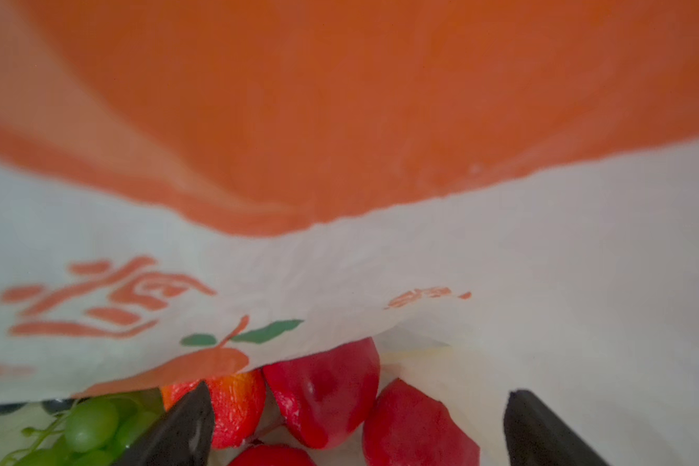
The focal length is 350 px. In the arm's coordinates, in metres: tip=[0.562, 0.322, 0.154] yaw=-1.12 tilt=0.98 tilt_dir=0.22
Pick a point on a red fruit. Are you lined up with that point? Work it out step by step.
Red fruit: at (422, 457)
Where the gripper would land if lowered vertically: (306, 410)
Offset right in the image ≈ 0.065 m
Offset up in the image ≈ -0.020 m
Image right, in the arm's axes = (cos(yaw), sin(yaw)) = (cos(-1.12), sin(-1.12)) = (0.436, -0.900)
Image up, in the arm's axes = (-sin(yaw), cos(yaw)) = (0.900, 0.436)
Move = offset right * image right + offset up * image up = 0.065 * (0.436, -0.900) + (-0.020) * (0.900, 0.436) = (0.010, -0.067) m
Target = tip + move = (0.562, 0.322) + (0.010, -0.067) = (0.572, 0.255) m
Distance to move = sqrt(0.010^2 + (-0.067)^2) = 0.068 m
Lined up (within 0.02 m)? 0.068 >= 0.02, so no
